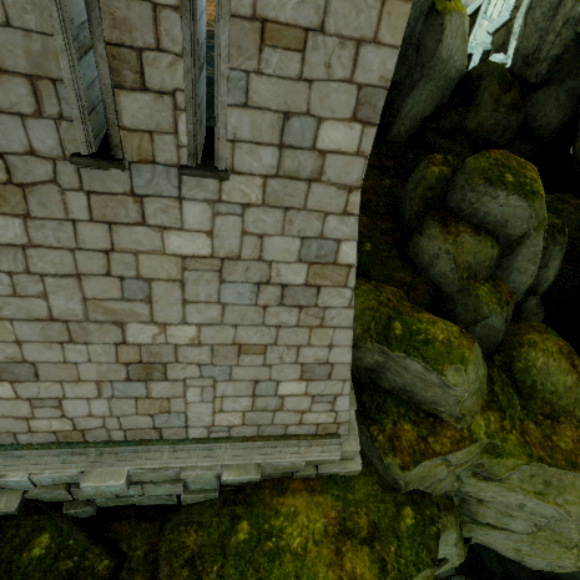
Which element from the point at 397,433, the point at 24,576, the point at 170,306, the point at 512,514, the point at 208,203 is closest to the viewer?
the point at 208,203

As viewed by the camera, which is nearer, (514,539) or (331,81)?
(331,81)

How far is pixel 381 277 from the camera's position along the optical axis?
9.21m

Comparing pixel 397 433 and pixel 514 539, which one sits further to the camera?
pixel 514 539

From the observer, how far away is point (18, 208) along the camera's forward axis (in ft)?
14.0

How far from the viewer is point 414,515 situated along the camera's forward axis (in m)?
7.21

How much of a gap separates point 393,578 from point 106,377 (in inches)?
213

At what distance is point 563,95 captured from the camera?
12910 mm

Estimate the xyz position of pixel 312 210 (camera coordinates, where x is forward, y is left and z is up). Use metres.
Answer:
(4.42, -0.27, 0.92)

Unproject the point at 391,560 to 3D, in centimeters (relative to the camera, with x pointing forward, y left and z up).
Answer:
(681, -169, -434)

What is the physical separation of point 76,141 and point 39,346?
2.81 meters

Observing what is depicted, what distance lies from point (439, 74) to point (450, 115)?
1987 mm

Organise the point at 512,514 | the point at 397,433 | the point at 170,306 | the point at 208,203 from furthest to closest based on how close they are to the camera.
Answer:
1. the point at 512,514
2. the point at 397,433
3. the point at 170,306
4. the point at 208,203

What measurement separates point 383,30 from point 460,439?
716 centimetres

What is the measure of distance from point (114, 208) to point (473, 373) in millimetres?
6756

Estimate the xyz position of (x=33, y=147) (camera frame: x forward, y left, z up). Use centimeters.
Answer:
(388, 236, 135)

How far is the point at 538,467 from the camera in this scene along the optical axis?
24.7 feet

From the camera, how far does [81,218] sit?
435cm

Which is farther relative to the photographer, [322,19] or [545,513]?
[545,513]

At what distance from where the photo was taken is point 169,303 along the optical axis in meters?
5.12

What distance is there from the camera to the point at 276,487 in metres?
7.37

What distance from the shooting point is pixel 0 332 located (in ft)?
17.2

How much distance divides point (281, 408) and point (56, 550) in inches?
144
